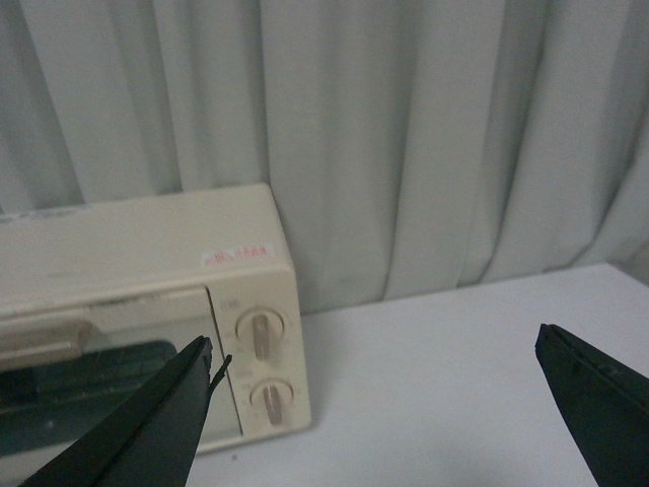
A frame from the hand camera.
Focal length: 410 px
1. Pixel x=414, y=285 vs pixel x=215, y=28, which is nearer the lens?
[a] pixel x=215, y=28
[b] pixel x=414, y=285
a
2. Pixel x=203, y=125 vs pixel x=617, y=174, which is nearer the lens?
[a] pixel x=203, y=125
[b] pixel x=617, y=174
a
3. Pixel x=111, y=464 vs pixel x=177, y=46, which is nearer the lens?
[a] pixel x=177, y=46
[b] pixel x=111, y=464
b
